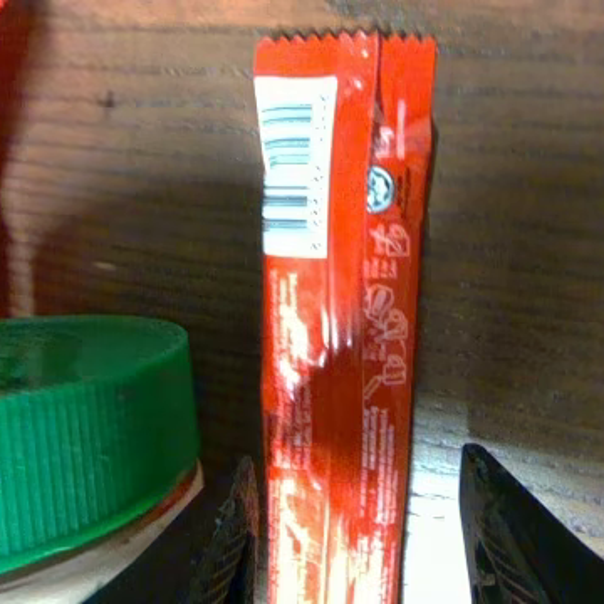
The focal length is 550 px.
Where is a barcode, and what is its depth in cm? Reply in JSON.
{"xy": [296, 99], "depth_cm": 9.9}
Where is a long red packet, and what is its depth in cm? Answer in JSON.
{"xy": [341, 84], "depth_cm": 9.8}
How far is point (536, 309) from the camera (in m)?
0.101
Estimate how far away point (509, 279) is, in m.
0.101
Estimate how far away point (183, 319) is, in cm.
12.0
